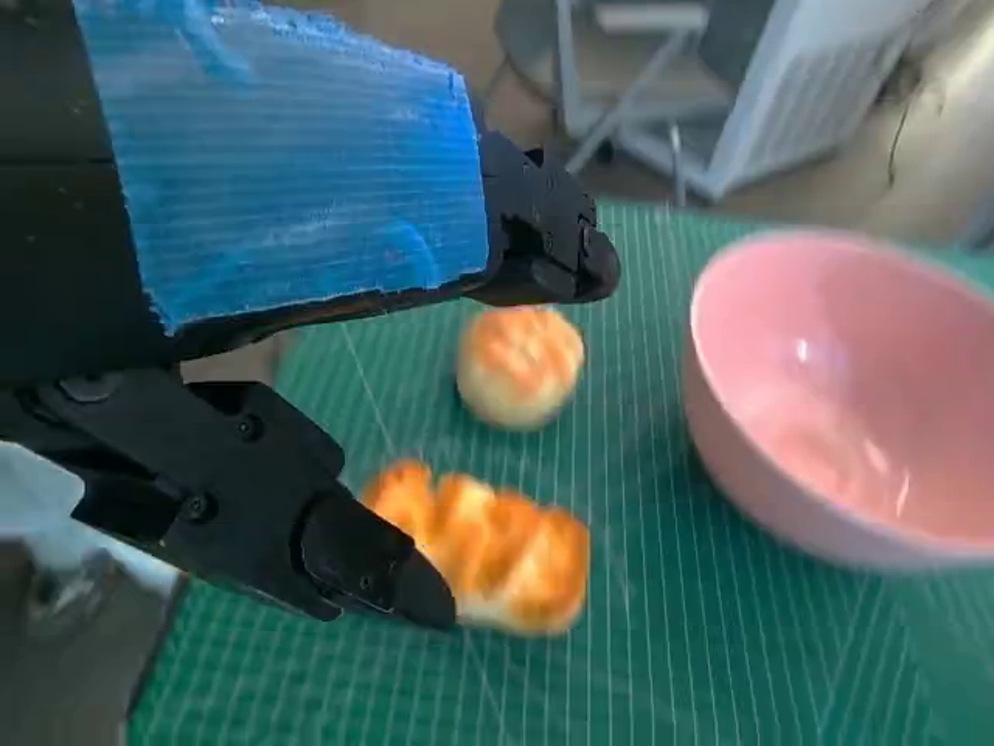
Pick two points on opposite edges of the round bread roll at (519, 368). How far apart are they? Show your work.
Actual size ≈ 7.3 cm
Opposite edges: (457, 368), (583, 368)
Apparent size = 583 − 457 = 126 px
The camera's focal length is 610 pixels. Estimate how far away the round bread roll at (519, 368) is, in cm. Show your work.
Depth = focal length × actual size / apparent size = 610 × 7.3 / 126 = 35.3 cm
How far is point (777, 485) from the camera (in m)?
0.25
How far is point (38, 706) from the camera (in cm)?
24.9
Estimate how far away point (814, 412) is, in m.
0.38
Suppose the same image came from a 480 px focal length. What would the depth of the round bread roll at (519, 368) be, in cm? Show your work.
Depth = focal length × actual size / apparent size = 480 × 7.3 / 126 = 27.8 cm
